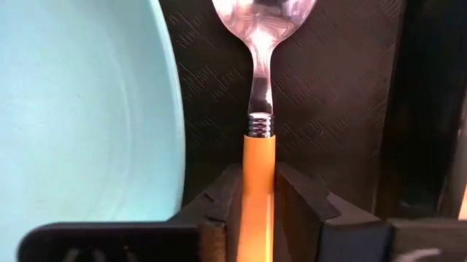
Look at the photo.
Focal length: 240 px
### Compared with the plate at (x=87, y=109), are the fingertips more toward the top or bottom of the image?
bottom

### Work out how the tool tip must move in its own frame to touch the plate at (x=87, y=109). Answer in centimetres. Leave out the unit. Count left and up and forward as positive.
+7.8, +2.8, +0.7

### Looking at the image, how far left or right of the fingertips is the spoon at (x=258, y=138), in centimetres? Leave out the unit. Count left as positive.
+0.2

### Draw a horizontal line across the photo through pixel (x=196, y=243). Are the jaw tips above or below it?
above

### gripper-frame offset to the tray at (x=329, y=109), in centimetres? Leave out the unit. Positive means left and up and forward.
-3.1, +2.8, +0.8

